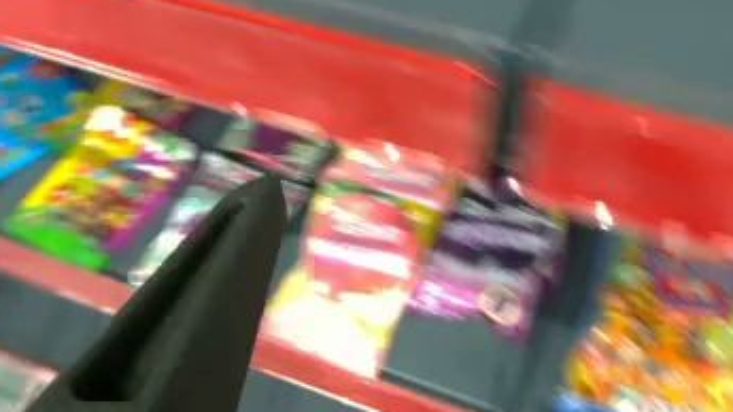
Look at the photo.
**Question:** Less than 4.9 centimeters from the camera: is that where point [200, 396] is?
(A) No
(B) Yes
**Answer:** (A) No

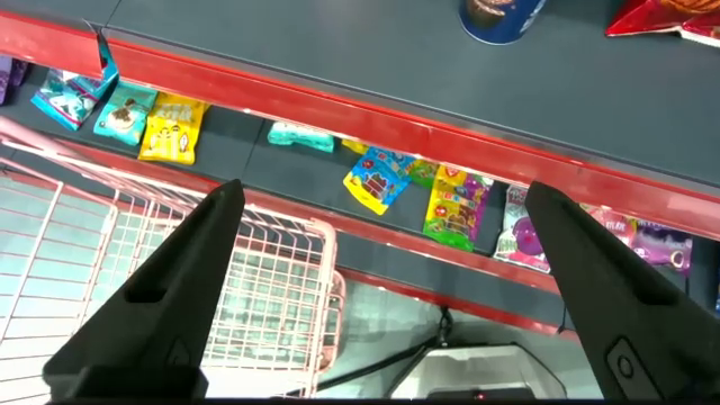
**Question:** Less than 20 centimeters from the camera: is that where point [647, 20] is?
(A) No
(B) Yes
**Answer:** (A) No

